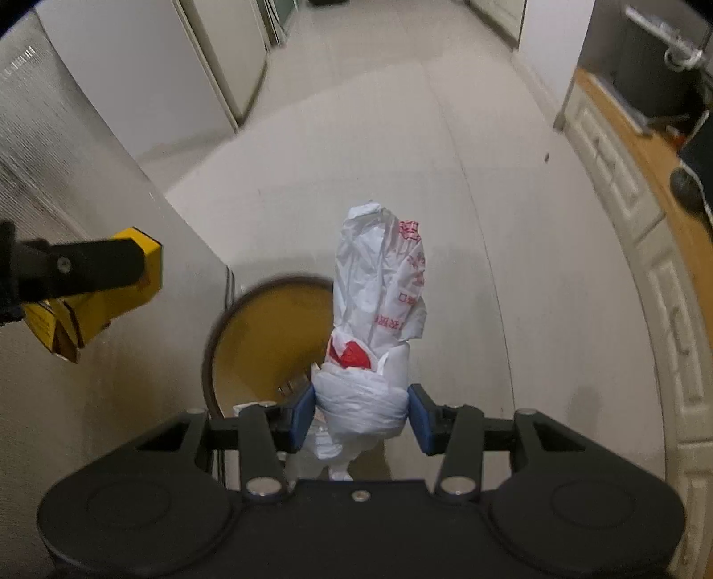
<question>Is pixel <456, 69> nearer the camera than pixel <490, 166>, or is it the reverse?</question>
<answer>Pixel <490, 166></answer>
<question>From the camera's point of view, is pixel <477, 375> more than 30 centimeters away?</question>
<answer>Yep</answer>
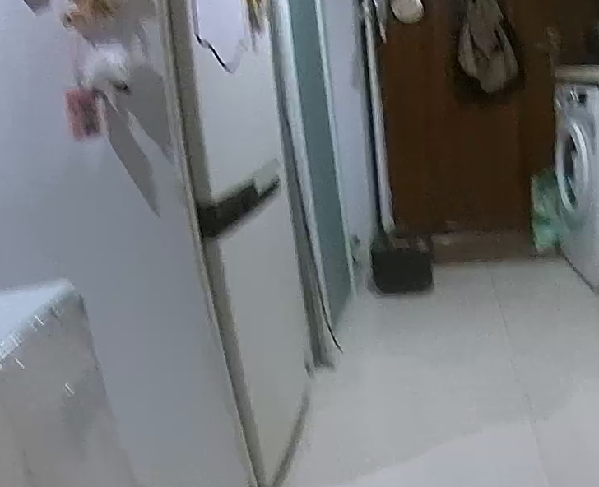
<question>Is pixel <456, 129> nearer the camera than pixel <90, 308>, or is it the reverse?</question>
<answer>Pixel <90, 308></answer>
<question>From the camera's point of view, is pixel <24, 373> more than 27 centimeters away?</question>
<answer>Yep</answer>
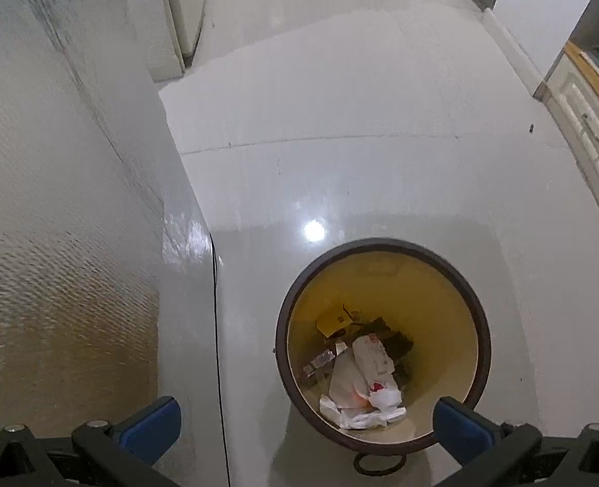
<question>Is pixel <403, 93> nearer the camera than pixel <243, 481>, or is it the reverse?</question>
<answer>Pixel <243, 481></answer>
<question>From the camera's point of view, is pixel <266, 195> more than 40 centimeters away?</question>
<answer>Yep</answer>
